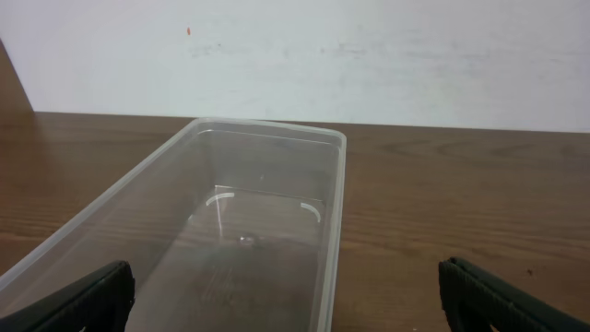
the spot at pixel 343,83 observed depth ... 56.8 centimetres
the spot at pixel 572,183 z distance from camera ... 45.4 centimetres
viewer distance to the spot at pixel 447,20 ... 50.3 centimetres
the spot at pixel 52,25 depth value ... 53.6 centimetres
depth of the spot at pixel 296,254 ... 31.8 centimetres
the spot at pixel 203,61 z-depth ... 55.9 centimetres
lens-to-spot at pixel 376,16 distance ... 50.4 centimetres
